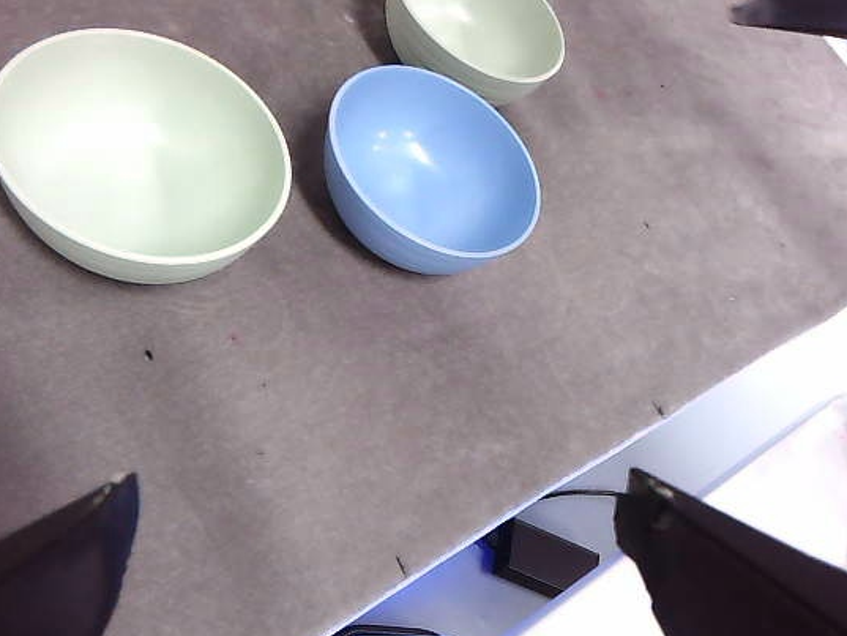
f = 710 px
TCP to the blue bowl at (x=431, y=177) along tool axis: 37 cm.
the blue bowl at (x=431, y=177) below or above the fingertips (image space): Above.
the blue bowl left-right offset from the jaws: Right by 3 cm.
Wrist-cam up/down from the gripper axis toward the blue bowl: Up.
